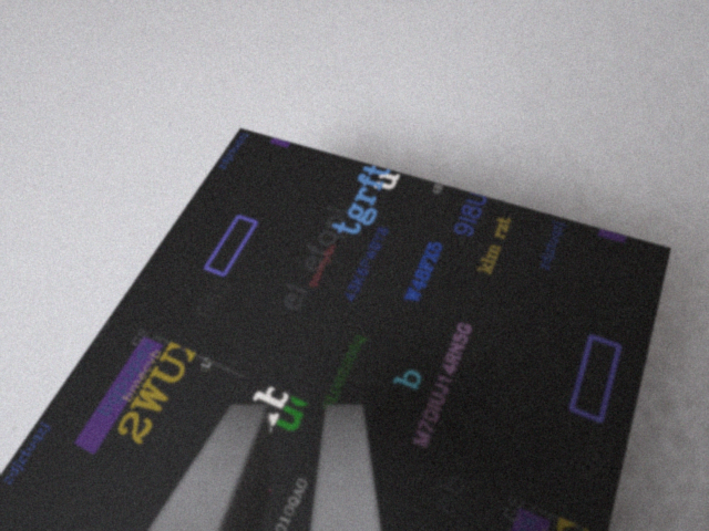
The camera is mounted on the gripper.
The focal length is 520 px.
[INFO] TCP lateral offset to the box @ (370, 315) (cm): right: 1.5
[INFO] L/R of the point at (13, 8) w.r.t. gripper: left
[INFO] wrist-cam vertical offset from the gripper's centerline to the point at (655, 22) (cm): up: 11.1
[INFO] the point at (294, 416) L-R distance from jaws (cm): left: 0.5
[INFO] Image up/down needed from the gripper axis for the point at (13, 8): up
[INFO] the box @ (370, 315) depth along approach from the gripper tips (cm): 4.6
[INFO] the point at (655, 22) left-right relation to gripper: right
